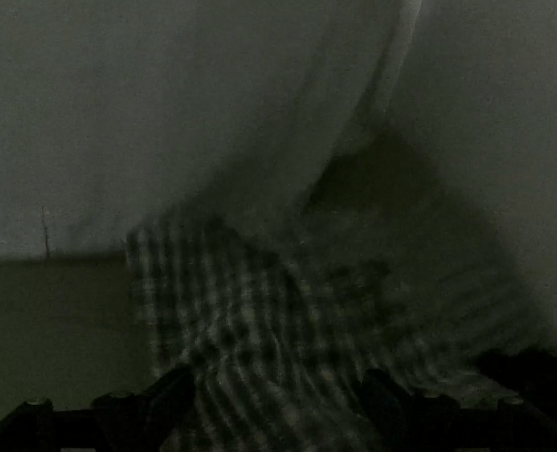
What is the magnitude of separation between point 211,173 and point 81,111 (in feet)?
0.337

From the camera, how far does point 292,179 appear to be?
302 millimetres

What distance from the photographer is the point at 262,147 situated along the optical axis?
0.280 metres

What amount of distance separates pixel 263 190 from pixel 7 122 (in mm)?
193

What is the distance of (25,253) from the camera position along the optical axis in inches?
9.66

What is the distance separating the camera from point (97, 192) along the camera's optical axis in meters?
0.252

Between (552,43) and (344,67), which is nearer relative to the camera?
(552,43)

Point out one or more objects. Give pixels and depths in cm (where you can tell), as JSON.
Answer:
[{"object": "checked cloth", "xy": [276, 325]}, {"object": "bed sheet", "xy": [73, 95], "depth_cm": 21.5}]

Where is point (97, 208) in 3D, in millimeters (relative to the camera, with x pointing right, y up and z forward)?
(-128, 15, 257)

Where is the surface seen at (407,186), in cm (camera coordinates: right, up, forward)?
(11.0, 3.6, 32.0)

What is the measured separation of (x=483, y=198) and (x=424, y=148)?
0.068 meters

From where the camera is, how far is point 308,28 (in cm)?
24.7

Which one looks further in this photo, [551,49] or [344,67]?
[344,67]

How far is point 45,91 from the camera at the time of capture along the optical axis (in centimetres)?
20.6

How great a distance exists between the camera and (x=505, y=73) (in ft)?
0.764

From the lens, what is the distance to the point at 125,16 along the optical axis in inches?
7.96

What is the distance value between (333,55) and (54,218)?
0.232 metres
